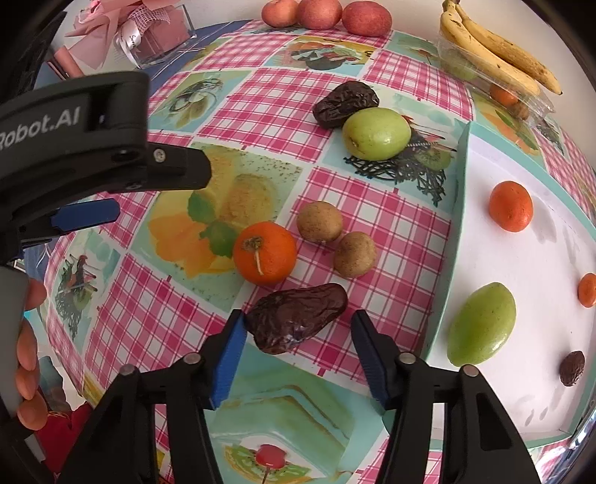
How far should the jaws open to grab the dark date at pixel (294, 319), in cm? 2.8 centimeters
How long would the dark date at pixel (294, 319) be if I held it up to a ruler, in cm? 5.4 centimeters
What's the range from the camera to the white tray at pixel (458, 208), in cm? 11.6 centimeters
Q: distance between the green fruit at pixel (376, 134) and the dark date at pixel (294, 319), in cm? 12.1 centimeters
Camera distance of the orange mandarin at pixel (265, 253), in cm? 11.3 centimeters
